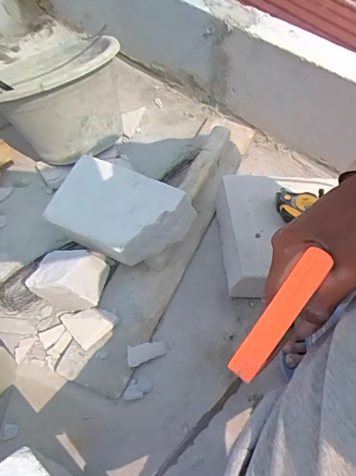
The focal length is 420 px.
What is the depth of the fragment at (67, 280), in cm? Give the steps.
Edge pixels: (25, 280), (106, 280)
Physical span ≈ 12.2 cm
Span in the image = 106 - 25 = 81 px
Distance from the camera = focal length × physical span / span in the image = 420 × 12.2 / 81 = 63.3 cm
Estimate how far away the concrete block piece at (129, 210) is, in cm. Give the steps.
Edge pixels: (61, 185), (182, 239)
Physical span ≈ 20.5 cm
Span in the image = √((182 - 61)² + (239 - 185)²) = 133 px
Distance from the camera = focal length × physical span / span in the image = 420 × 20.5 / 133 = 64.7 cm
